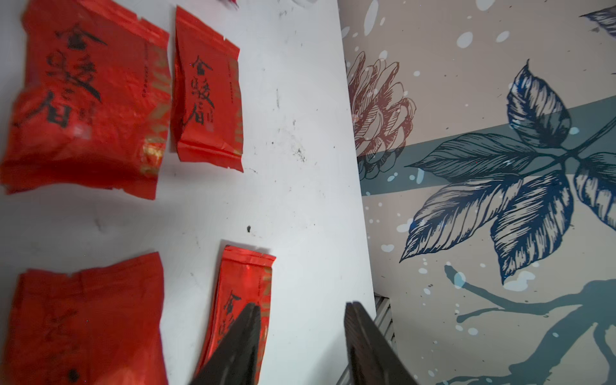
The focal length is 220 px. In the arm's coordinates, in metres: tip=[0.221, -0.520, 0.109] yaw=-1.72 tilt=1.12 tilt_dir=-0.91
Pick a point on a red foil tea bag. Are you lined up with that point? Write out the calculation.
Red foil tea bag: at (244, 274)
Going straight down, the gripper lands at: (190, 287)
Gap right in the image ≈ 0.046 m
Gap up in the image ≈ 0.003 m
Image right, in the arm's axes = (cos(yaw), sin(yaw)) = (cos(-1.72), sin(-1.72)) = (-0.149, -0.989)
Image up, in the arm's axes = (-sin(yaw), cos(yaw)) = (0.989, -0.149)
Move = gap right × image right + gap up × image up = 0.046 × (-0.149, -0.989) + 0.003 × (0.989, -0.149) = (-0.004, -0.046) m
Goal = tip + move = (0.221, -0.520) + (-0.004, -0.046) = (0.217, -0.566) m
Length of the move = √((-0.004)² + (-0.046)²) = 0.046 m
Lined up (within 0.02 m)? 0.046 ≥ 0.02, so no
